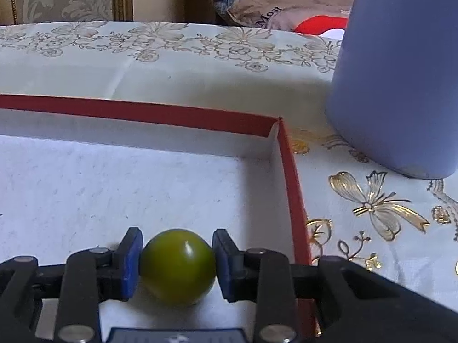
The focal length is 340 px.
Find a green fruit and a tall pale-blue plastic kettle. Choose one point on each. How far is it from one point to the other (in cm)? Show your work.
Green fruit: at (177, 262), depth ≈ 11.8 cm
Tall pale-blue plastic kettle: at (417, 75), depth ≈ 19.3 cm
Offset in the image plane ≈ 19.2 cm
Depth offset = 19.3 - 11.8 = 7.5 cm
Distance = sqrt(offset in the image plane^2 + depth offset^2) = sqrt(19.2^2 + 7.5^2) = 20.6 cm
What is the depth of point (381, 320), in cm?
5.4
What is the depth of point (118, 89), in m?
0.309
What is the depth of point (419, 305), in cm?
5.6
